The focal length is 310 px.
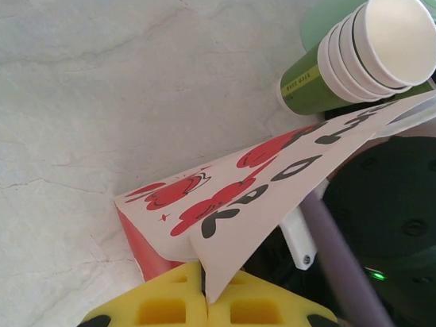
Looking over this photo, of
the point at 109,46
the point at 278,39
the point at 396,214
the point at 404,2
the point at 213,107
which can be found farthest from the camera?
the point at 278,39

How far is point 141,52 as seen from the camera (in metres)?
0.345

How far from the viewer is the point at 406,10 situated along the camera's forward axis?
11.34 inches

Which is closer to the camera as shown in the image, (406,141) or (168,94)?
(406,141)

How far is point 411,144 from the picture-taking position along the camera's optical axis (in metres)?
0.128

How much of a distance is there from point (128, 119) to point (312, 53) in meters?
0.207

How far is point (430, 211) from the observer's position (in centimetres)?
10.6

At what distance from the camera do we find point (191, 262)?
0.090m

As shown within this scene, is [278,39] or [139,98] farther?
[278,39]

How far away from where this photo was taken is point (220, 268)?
7.7cm

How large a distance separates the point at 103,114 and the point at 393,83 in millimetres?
274

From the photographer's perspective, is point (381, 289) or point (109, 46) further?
point (109, 46)

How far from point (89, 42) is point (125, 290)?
0.261 m

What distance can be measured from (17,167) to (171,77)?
0.185m

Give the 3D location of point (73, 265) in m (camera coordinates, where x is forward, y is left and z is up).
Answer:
(0.292, 0.139, -0.098)

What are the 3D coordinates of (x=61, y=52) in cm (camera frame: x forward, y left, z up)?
(31.3, 16.1, 11.4)

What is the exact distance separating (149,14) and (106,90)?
0.108 meters

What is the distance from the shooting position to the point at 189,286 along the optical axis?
0.076 m

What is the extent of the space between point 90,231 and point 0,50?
197mm

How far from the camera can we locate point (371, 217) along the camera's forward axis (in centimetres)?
11.7

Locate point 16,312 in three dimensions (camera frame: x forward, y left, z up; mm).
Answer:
(270, 181, -134)

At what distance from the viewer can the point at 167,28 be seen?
36.1 cm

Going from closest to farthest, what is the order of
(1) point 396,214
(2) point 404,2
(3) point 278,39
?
(1) point 396,214 → (2) point 404,2 → (3) point 278,39
